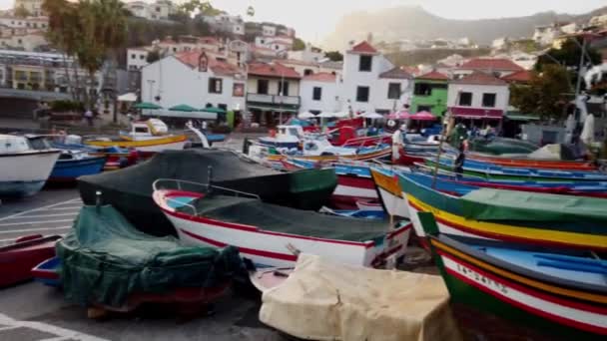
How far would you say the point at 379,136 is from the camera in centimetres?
2973

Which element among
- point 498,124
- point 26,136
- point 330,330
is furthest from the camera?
point 498,124

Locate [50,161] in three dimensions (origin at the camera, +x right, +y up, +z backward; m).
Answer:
(-8.29, 0.31, -17.52)

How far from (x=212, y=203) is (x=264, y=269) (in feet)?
7.08

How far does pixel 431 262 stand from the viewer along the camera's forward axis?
37.2 feet

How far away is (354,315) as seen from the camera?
6.88 metres

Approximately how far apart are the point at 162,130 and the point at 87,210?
2211 cm

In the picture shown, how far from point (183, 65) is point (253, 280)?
43.1 m

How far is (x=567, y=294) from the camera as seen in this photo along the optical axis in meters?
6.31

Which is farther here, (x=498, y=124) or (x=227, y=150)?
(x=498, y=124)

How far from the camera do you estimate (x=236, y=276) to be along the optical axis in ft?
30.3

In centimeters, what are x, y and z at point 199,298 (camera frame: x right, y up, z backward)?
(-161, -198, -825)

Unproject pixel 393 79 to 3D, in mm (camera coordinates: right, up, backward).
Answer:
(8252, 8343, -48844)

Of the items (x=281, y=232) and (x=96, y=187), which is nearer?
(x=281, y=232)

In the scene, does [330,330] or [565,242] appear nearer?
[330,330]

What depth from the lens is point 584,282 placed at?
6555mm

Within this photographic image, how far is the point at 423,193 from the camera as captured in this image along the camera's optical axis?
10688mm

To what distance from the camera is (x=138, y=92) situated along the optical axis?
5475 centimetres

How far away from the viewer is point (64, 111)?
40125 millimetres

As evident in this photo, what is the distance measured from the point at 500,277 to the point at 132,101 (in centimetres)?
4744

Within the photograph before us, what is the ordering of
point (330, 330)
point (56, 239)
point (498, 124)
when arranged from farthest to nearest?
point (498, 124)
point (56, 239)
point (330, 330)

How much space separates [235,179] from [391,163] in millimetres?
8110

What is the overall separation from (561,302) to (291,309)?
11.1ft
